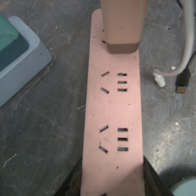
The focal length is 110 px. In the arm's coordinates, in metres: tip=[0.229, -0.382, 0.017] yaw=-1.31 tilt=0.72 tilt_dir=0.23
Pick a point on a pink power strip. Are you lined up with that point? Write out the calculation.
Pink power strip: at (112, 105)
Where the gripper would land if lowered vertically: (111, 160)
Offset right in the image ≈ -0.001 m
Offset up in the image ≈ 0.043 m
Image right, in the arm's axes = (cos(yaw), sin(yaw)) = (cos(-1.31), sin(-1.31)) = (0.258, -0.966)
Image up, in the arm's axes = (-sin(yaw), cos(yaw)) = (0.966, 0.258)
Move = offset right × image right + offset up × image up = -0.001 × (0.258, -0.966) + 0.043 × (0.966, 0.258) = (0.041, 0.012) m
Goal = tip + move = (0.229, -0.382) + (0.041, 0.012) = (0.270, -0.370) m
Length of the move = √(0.041² + 0.012²) = 0.043 m
Lined up (within 0.02 m)? 0.043 ≥ 0.02, so no
